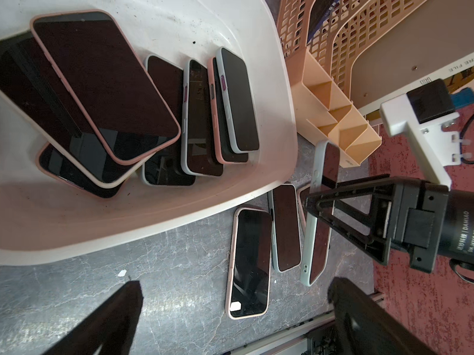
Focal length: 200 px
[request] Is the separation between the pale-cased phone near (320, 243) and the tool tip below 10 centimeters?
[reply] No.
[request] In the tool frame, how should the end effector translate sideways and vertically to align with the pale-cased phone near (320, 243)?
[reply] 9.4 centimeters to the right, then 7.8 centimeters down.
